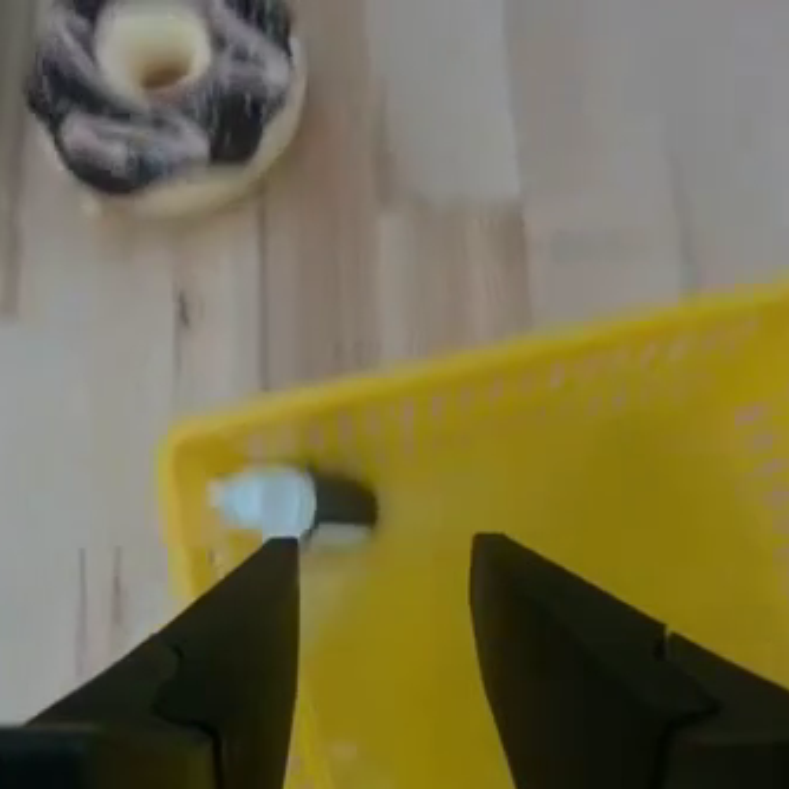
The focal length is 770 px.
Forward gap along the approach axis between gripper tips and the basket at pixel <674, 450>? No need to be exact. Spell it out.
Ninety-five millimetres

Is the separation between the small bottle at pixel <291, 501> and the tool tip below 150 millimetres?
Yes

